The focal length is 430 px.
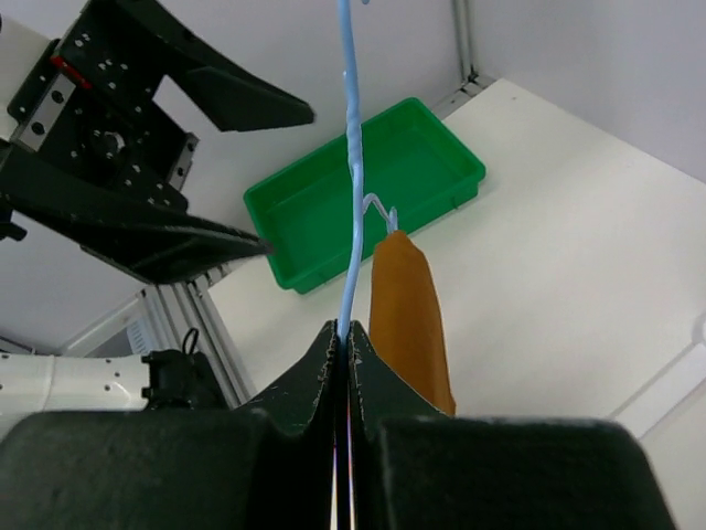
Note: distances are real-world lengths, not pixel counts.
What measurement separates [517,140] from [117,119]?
67.4 centimetres

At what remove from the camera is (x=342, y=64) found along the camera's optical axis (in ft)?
2.467

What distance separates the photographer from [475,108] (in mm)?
818

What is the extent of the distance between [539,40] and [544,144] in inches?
6.50

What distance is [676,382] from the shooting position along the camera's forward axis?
0.481m

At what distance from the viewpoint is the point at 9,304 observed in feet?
2.326

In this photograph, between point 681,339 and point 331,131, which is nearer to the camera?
point 681,339

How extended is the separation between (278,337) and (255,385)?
0.270 feet

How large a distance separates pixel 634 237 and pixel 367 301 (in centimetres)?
39.0

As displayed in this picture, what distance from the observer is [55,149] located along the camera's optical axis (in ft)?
0.689

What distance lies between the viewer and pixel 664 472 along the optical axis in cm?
45.9

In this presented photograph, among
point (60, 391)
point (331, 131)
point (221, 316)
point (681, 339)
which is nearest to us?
point (60, 391)

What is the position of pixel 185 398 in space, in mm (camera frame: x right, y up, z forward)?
(-216, -167, 556)

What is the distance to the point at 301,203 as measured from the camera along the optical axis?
0.826 m

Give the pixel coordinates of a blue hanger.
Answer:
[352, 144]

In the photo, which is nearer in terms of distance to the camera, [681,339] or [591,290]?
[681,339]

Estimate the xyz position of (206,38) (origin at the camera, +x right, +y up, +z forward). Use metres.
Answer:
(-0.209, 0.330, 0.613)

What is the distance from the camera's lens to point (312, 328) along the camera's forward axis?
2.238ft
